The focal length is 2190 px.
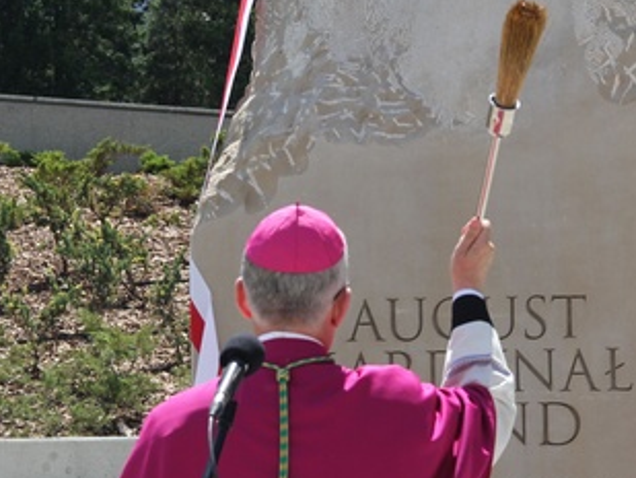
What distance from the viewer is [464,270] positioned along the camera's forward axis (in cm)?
507

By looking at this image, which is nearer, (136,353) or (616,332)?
(616,332)

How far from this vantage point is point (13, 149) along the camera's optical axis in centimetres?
2043

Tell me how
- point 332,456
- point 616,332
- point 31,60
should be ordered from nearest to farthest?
1. point 332,456
2. point 616,332
3. point 31,60

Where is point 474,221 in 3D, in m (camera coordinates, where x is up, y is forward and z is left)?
(0.04, 5.16, -0.37)

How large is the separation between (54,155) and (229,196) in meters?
11.9

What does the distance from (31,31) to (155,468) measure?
97.9 feet

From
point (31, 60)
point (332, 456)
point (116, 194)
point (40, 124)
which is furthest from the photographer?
point (31, 60)

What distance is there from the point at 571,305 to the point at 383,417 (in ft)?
5.72

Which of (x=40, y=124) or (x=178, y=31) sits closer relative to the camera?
(x=40, y=124)

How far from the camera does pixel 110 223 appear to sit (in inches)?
673

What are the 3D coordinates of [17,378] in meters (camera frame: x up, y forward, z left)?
(-0.89, 14.18, 1.92)

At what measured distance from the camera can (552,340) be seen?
246 inches

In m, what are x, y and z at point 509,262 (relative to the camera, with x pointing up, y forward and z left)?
(-0.07, 6.31, -0.55)

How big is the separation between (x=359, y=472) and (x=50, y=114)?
17.3m

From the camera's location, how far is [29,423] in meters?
13.6

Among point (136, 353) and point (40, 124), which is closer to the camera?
point (136, 353)

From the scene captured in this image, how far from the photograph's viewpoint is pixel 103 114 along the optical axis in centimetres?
2166

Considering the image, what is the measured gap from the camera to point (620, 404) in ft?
20.4

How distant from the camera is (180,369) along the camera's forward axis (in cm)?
1443

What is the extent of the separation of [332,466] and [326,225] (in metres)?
0.50

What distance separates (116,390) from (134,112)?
839cm

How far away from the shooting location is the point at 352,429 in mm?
4613
